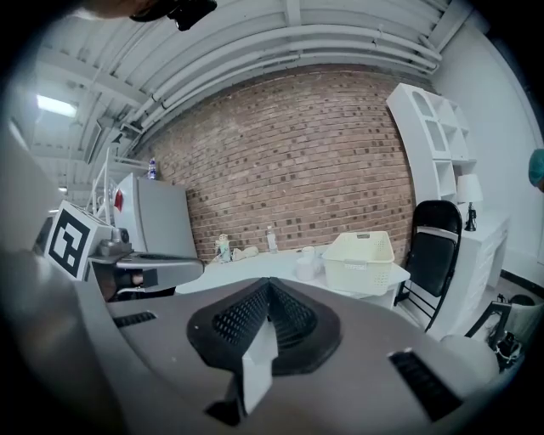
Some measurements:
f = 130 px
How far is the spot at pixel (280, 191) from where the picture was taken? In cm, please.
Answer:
About 101.2 cm.
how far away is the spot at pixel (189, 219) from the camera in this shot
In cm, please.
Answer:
About 123.3 cm.
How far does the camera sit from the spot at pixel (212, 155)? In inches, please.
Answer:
About 43.8 in.
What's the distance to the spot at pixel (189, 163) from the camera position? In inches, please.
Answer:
About 46.5 in.
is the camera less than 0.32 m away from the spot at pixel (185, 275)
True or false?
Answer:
True.
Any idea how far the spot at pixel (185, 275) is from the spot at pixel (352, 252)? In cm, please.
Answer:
About 78.4 cm.
